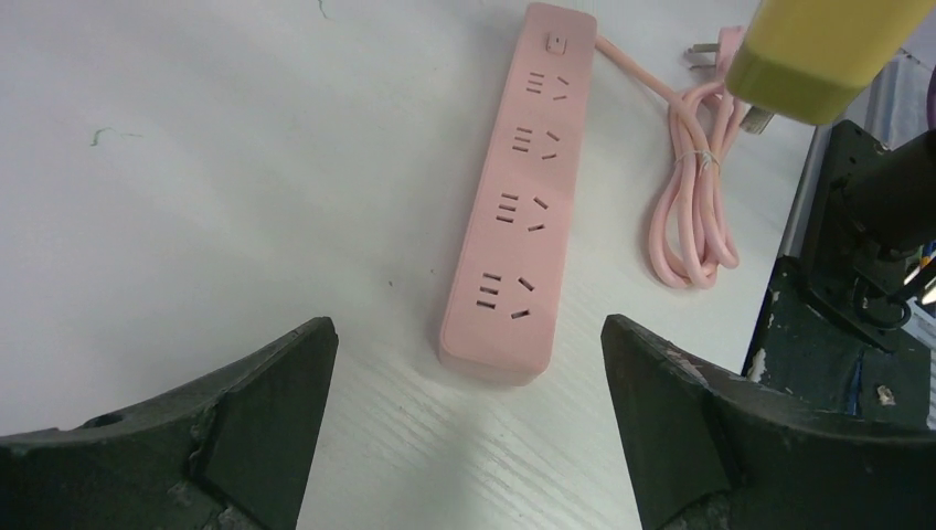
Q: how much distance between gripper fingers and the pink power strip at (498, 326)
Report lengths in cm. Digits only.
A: 3.9
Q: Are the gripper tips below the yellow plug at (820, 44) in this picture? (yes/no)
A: yes
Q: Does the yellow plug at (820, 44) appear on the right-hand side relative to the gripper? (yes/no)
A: yes
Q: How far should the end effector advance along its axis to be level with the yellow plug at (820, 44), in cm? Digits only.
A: 1.7
